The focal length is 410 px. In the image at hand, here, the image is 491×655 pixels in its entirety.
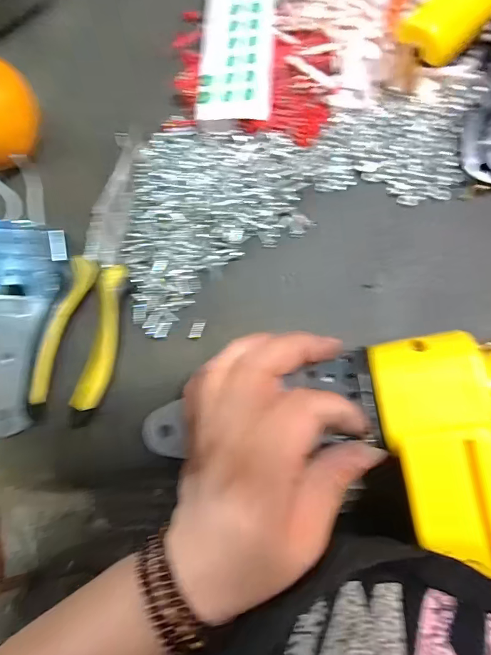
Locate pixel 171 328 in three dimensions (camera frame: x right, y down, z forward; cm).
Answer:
(-4.9, 0.1, 27.0)

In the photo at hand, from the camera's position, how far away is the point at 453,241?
25.2 cm

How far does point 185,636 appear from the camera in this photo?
18.1 cm

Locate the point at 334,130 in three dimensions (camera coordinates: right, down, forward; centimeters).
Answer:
(5.8, -12.7, 26.6)

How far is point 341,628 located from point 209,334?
0.169m

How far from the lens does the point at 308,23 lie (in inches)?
10.83

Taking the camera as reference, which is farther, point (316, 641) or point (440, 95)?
point (440, 95)

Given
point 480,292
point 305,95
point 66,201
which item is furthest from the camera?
point 66,201

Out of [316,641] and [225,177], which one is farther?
[225,177]

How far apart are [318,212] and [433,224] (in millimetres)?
71

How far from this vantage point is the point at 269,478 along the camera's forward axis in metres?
0.172

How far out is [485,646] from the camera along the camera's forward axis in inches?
6.61

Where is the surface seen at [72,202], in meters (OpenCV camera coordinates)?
(-0.134, -0.097, 0.320)

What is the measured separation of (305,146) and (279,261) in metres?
0.077

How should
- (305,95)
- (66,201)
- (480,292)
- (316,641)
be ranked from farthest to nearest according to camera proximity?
(66,201)
(305,95)
(480,292)
(316,641)

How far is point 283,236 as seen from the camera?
0.266m

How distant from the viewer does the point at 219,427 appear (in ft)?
0.625

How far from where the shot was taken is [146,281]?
27.5cm

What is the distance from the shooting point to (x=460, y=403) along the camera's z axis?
18.5 centimetres

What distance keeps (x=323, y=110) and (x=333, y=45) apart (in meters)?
0.044

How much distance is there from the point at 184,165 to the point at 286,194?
0.070 m

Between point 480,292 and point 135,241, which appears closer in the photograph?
point 480,292

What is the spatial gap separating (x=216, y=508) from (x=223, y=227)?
0.553 ft
